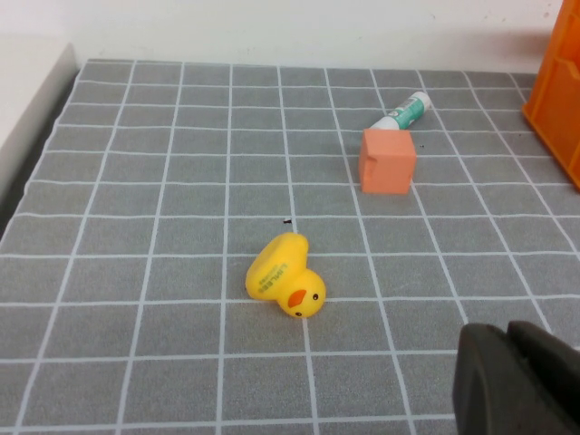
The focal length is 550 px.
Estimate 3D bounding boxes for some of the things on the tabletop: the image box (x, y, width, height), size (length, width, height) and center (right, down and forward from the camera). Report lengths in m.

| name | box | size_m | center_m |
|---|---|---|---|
| yellow rubber duck | [246, 233, 80, 85] | [0.047, 0.037, 0.034] | [0.001, 0.037, 0.336] |

